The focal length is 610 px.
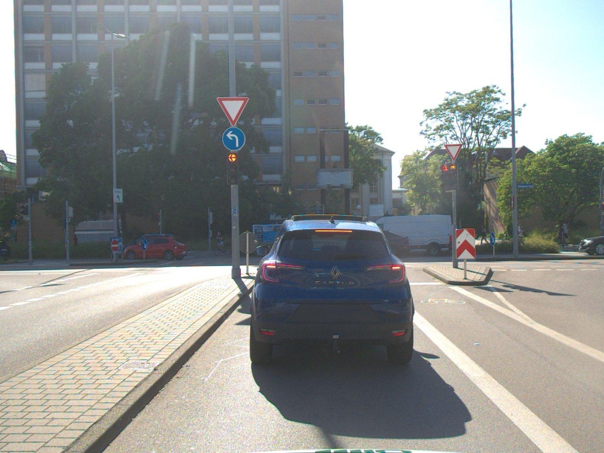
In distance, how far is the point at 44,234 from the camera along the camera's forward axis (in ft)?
228

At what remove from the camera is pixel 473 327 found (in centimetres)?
917

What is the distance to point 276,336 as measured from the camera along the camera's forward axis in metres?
6.08

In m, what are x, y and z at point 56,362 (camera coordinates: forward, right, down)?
(6.30, -2.48, 1.32)

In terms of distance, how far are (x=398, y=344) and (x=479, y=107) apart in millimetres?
65892

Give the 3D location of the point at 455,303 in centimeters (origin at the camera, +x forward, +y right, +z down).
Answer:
(1160, 294, 142)

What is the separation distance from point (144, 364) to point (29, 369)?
1.09 m

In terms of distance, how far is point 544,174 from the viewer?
4473 cm

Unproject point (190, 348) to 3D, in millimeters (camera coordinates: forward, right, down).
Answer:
(7029, -1273, 1328)

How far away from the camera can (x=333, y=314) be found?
619cm

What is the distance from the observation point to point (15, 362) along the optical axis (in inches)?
274

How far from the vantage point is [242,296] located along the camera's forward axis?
12.1 metres

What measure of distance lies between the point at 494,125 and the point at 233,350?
6335 cm

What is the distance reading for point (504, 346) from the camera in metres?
7.65

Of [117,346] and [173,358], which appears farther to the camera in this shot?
[117,346]

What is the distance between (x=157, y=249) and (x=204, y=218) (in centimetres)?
1670

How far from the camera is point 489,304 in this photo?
11.5m

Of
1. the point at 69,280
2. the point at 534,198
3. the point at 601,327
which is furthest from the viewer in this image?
the point at 534,198

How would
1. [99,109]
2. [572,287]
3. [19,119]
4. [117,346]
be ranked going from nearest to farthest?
[117,346], [572,287], [99,109], [19,119]

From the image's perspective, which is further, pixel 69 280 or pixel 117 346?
pixel 69 280

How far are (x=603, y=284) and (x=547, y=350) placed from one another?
28.5 feet

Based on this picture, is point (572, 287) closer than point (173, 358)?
No

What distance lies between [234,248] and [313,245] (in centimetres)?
3871
